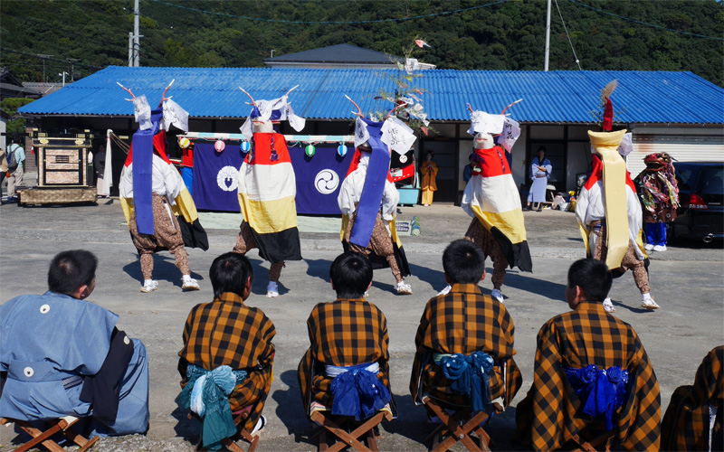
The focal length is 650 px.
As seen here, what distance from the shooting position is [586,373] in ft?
10.6

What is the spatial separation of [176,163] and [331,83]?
6241 mm

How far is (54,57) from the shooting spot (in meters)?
37.6

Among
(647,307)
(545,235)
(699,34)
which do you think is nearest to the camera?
(647,307)

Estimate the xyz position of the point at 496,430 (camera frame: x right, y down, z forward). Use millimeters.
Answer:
(790, 1206, 3842)

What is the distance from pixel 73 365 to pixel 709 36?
35.1 m

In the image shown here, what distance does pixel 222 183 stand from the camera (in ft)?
48.3

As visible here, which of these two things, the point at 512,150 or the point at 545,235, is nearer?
the point at 545,235

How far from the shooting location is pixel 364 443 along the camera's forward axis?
141 inches

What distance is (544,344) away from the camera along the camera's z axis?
3.35 metres

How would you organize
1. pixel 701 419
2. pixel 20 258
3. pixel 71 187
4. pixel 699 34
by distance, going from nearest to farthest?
pixel 701 419 < pixel 20 258 < pixel 71 187 < pixel 699 34

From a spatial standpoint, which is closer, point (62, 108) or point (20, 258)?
point (20, 258)

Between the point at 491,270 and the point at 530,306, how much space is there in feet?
6.49

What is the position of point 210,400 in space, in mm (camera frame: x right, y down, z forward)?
(-751, 867, 3234)

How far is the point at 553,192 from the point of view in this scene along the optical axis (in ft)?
57.7

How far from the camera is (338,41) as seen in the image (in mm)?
36750

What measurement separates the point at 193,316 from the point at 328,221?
31.9ft

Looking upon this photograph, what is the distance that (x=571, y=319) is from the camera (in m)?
3.34

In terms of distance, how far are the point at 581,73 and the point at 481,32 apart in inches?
502

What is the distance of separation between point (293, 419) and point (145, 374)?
925mm

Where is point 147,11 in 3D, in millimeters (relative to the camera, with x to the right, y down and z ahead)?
(-16197, -16197, 49219)

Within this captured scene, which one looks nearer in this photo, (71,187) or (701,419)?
(701,419)

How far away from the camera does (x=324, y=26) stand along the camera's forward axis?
1548 inches
